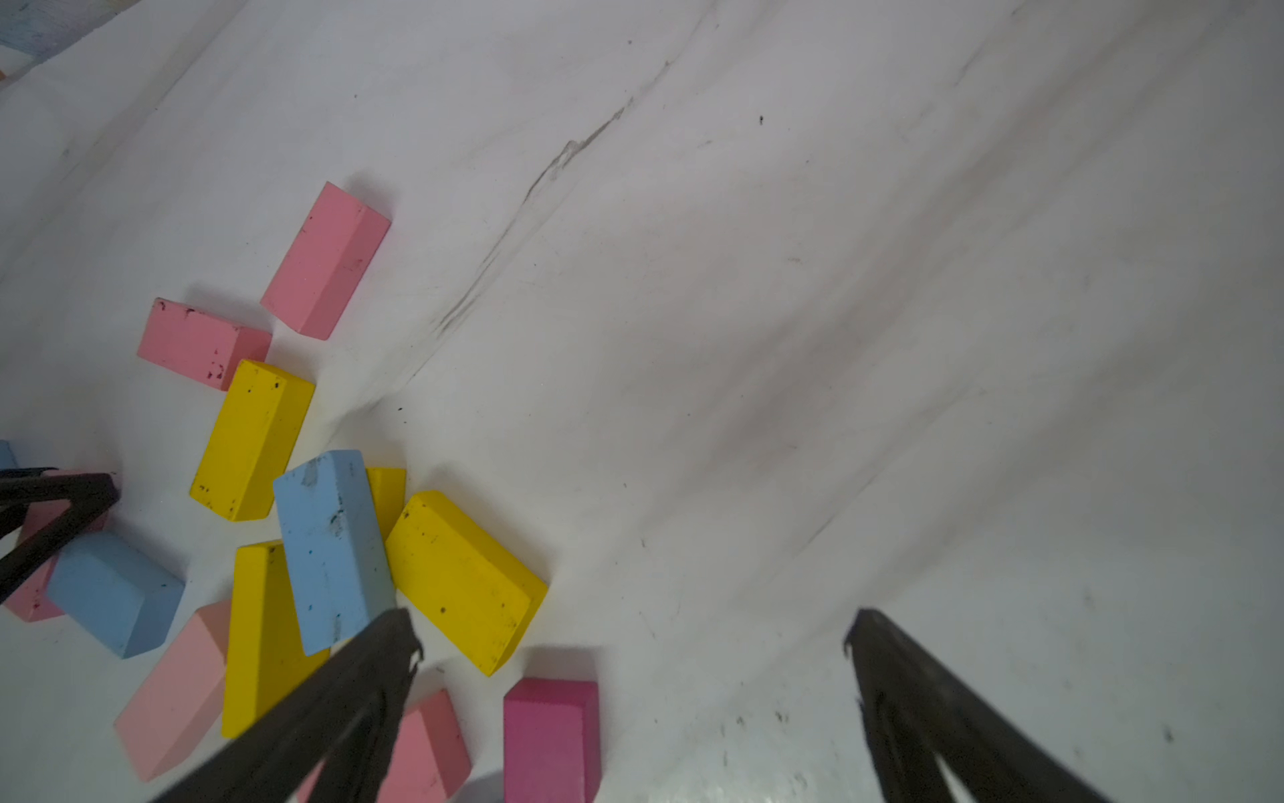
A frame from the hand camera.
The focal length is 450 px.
### Trimming the image from the top edge downward, which of the yellow block seen at <470, 587> or the pink block seen at <341, 235> stays visible longer?
the yellow block

### Which direction, left or right, would you tug the pink block seen at <341, 235> to get it farther from the middle of the image?
left

### Want the pink block seen at <341, 235> farther from the image centre? Push it from which side, left or right?
right

